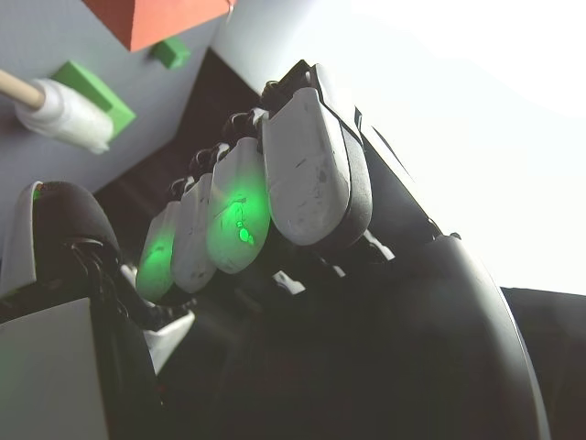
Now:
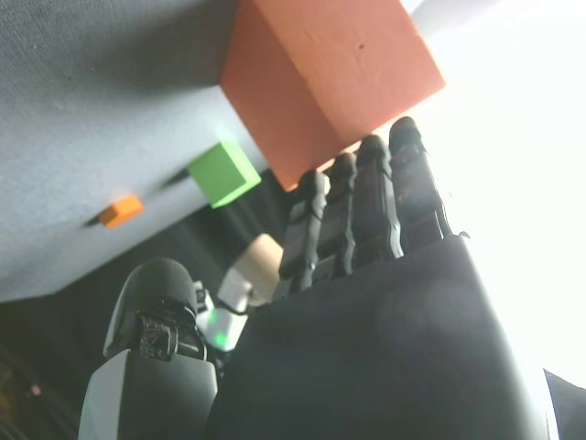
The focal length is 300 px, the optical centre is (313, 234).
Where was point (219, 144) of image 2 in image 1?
[67, 63]
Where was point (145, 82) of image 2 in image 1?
out of view
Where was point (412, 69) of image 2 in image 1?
out of view
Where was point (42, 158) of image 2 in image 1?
out of view
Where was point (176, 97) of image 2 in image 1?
out of view
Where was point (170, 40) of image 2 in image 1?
out of view
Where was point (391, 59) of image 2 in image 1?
out of view
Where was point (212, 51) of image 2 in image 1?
out of view
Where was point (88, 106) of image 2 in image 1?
out of view
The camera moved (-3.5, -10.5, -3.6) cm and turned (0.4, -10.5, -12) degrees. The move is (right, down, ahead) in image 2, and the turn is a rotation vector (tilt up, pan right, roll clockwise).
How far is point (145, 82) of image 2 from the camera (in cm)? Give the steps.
In image 1: out of view, so can't triangulate
Estimated depth ≈ 18.4 cm
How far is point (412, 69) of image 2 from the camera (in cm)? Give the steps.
In image 1: out of view, so can't triangulate
Estimated depth ≈ 19.2 cm
